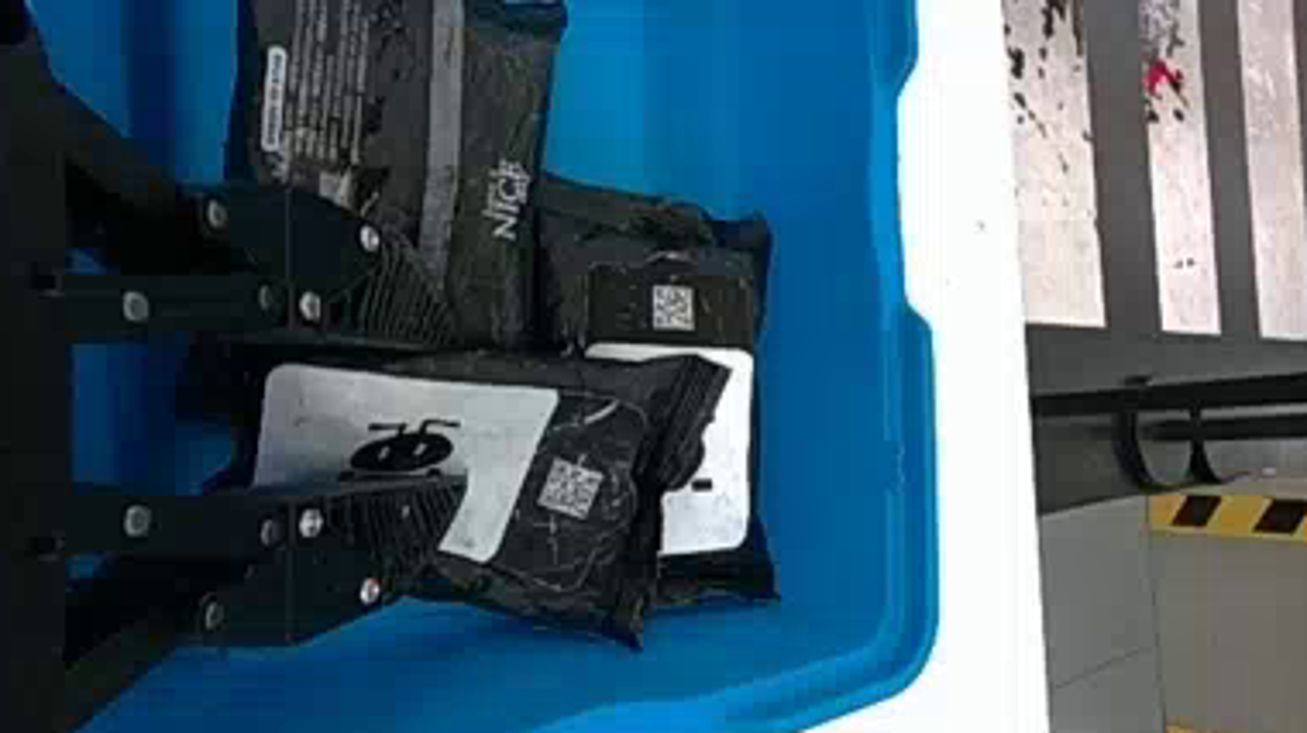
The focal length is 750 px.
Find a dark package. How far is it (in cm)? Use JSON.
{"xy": [393, 87], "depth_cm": 19.1}
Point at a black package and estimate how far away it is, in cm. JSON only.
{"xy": [565, 435], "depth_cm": 19.9}
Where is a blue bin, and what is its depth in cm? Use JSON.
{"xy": [445, 710], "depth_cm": 16.3}
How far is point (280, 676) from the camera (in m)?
0.177
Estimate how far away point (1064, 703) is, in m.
1.790
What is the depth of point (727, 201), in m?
0.283
